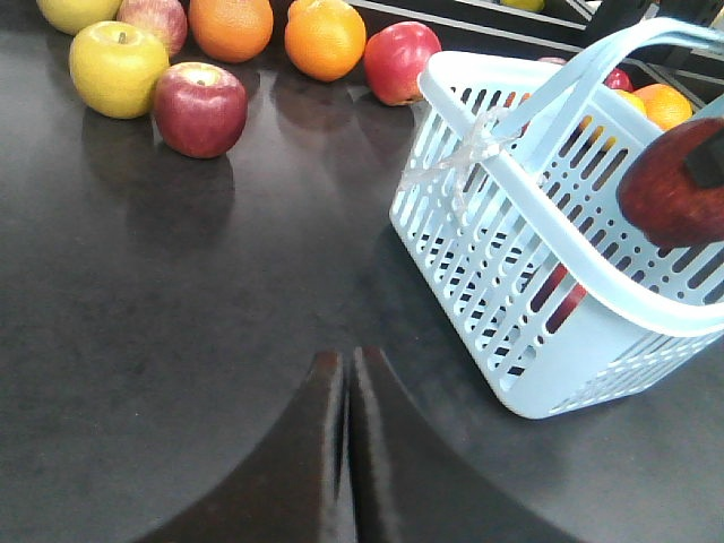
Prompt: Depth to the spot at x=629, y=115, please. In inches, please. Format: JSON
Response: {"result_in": 18.8}

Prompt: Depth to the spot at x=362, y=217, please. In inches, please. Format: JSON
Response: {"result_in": 20.4}

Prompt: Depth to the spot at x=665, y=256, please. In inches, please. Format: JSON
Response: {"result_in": 18.3}

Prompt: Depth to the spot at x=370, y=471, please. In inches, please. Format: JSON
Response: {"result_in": 2.9}

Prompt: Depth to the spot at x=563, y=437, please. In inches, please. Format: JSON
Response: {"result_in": 15.9}

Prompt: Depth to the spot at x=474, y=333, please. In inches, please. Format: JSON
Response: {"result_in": 16.1}

